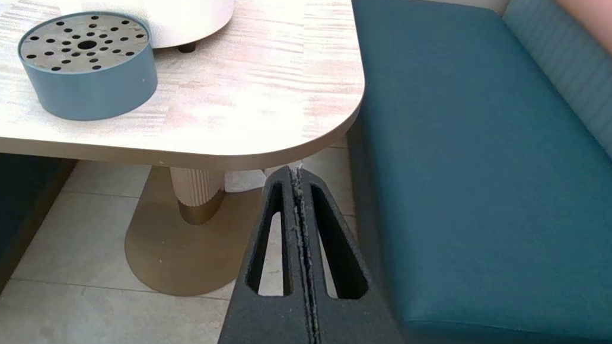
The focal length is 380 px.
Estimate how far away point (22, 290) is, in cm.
103.3
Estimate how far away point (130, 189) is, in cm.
127.5
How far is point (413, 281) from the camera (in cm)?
62.0
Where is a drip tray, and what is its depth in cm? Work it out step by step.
Pixel: (88, 62)
Edge pixels: (28, 76), (153, 55)
Size in the image = √((153 - 28)² + (76 - 55)²) = 127 px
Real size ≈ 11.2 cm
Distance from the camera = focal length · real size / size in the image = 380 · 11.2 / 127 = 33.5 cm
